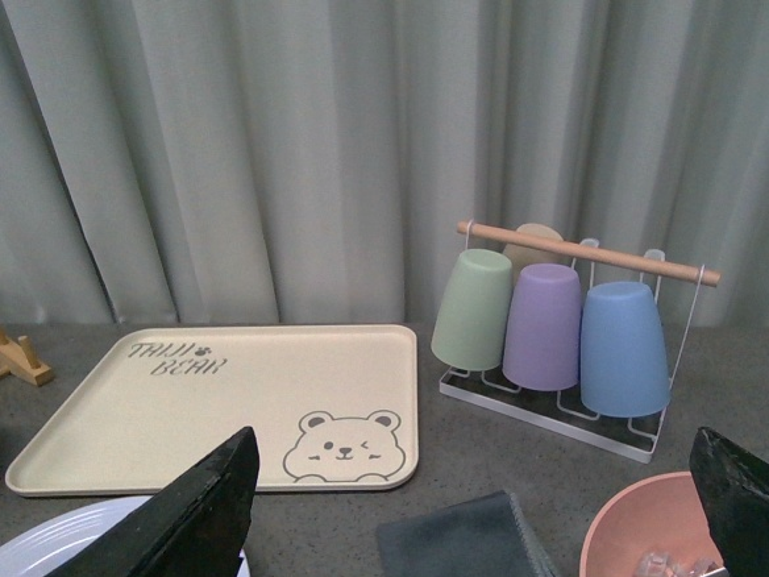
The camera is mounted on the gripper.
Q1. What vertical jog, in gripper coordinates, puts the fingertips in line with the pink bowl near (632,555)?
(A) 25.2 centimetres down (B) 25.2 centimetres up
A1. (A)

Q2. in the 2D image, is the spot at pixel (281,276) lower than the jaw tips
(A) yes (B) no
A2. (B)

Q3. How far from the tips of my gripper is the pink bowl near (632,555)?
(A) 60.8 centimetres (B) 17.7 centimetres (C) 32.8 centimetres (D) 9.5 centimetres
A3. (C)

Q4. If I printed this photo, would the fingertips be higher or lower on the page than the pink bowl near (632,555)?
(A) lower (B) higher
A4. (B)

